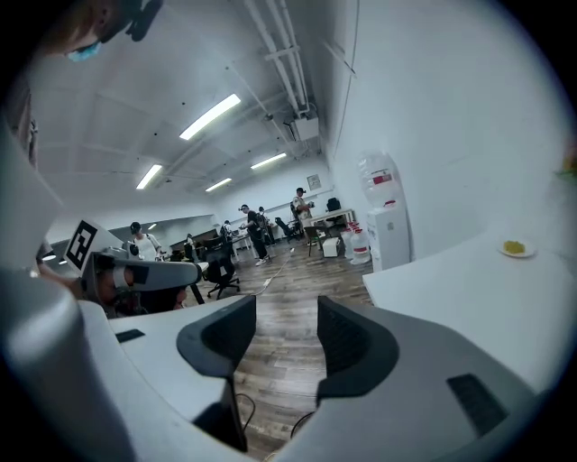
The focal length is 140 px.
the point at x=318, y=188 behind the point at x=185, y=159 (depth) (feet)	6
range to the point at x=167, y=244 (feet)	15
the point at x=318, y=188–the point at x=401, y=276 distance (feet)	17
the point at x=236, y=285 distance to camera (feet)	7
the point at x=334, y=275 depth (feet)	6
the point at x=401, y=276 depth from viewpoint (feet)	1
